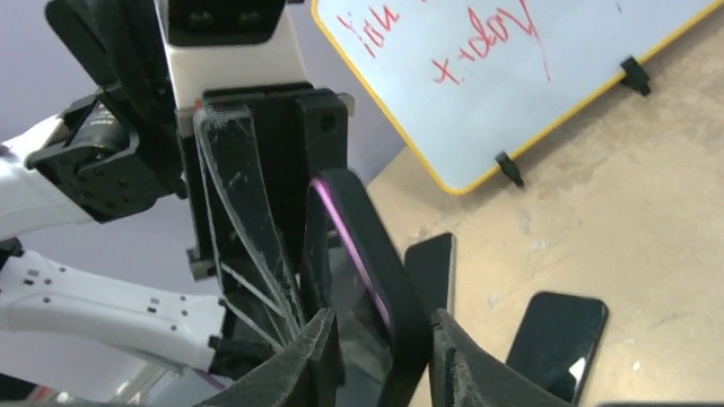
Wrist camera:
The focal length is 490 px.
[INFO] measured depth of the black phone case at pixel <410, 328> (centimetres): 13
